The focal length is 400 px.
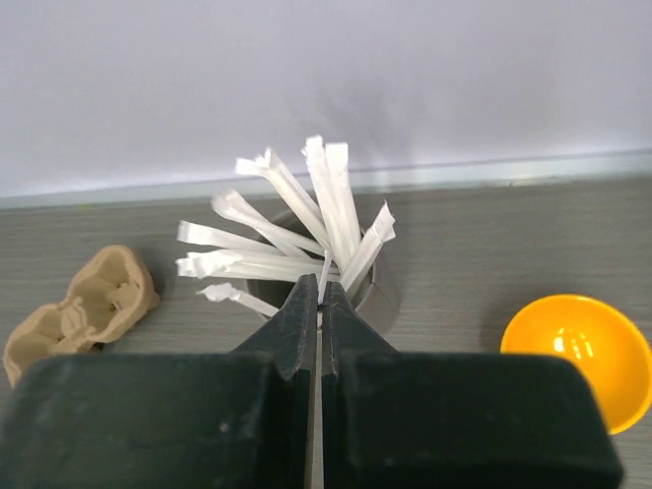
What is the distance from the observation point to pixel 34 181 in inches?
24.35

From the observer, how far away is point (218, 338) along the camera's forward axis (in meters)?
0.48

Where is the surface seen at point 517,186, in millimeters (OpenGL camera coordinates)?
(208, 63, -435)

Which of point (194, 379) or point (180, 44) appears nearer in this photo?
point (194, 379)

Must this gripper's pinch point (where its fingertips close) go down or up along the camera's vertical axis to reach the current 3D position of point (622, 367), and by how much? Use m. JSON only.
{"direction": "down", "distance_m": 0.084}

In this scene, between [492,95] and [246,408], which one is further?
[492,95]

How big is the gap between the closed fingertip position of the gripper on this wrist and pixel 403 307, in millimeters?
299

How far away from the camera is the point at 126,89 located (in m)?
0.39

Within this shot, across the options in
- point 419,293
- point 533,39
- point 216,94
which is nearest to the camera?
point 533,39

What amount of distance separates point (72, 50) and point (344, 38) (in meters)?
0.24

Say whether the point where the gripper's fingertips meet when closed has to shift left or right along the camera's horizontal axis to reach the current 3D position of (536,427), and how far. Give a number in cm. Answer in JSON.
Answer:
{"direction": "right", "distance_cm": 1.9}

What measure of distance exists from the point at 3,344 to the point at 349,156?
56.7cm

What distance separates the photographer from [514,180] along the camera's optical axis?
1.458ft

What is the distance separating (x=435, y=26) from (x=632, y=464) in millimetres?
396

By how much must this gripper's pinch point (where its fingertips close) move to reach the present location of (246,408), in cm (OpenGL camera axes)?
(-0.4, 0.4, 11.6)

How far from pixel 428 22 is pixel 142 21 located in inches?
8.62

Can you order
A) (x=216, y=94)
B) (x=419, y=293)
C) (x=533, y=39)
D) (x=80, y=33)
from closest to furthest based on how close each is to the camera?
1. (x=533, y=39)
2. (x=80, y=33)
3. (x=216, y=94)
4. (x=419, y=293)

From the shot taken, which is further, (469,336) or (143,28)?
(469,336)

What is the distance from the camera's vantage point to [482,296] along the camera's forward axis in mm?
412

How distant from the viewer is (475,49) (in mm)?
310

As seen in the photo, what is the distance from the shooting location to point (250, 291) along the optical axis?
1.023 ft

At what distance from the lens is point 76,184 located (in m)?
0.62

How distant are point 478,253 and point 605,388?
0.536ft

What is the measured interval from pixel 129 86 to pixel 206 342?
0.969ft

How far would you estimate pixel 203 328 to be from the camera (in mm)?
493

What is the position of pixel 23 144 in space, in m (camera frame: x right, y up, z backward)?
(-0.390, 0.128, -0.506)

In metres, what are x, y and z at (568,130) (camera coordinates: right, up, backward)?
(0.244, 0.114, -0.400)
